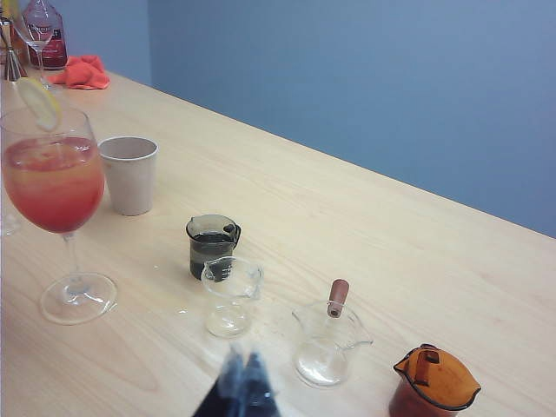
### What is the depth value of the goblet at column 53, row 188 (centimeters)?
Approximately 31.8cm

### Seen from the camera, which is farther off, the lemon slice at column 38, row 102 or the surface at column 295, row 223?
The surface at column 295, row 223

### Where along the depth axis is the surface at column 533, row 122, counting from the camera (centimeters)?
Approximately 121.7cm

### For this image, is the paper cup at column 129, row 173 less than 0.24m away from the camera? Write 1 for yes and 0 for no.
0

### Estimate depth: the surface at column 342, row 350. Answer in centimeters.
Approximately 41.1cm

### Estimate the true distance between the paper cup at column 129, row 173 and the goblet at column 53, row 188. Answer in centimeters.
Approximately 20.5cm

